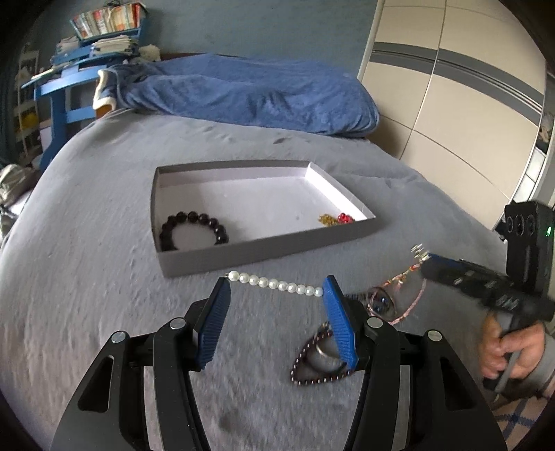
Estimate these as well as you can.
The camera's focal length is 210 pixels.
The estimated depth of the point at [401, 71] from the camera is 1161 mm.
The camera sees the point at [318, 252] at a depth of 267 mm.
The distance separating the point at [107, 176] and the point at [401, 71] is roughly 1975 mm.
